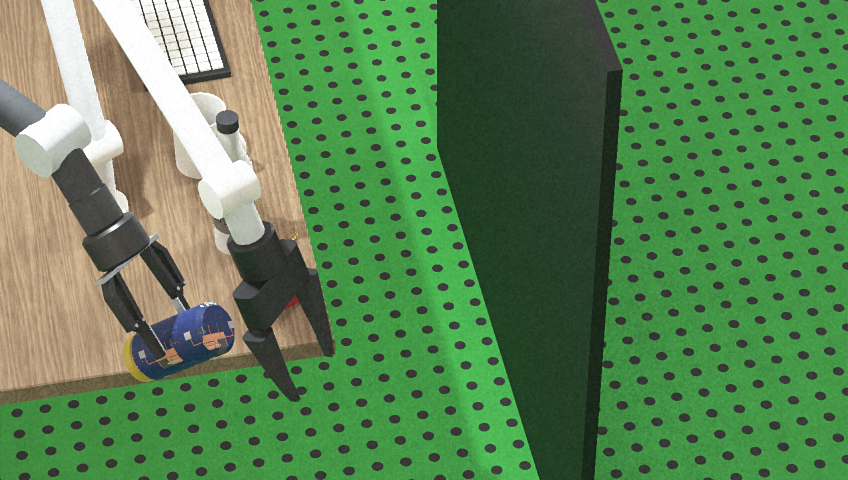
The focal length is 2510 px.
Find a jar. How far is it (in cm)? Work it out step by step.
Pixel: (181, 342)
Edge pixels: (126, 364), (231, 320)
Span in the image = sqrt((231 - 126)^2 + (364 - 320)^2) = 114 px
Real span ≈ 13.9 cm
Depth = focal length * real span / span in the image = 2510 * 13.9 / 114 = 306.0 cm
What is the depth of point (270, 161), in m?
3.638
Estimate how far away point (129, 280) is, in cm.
346.7
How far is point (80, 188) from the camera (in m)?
2.846
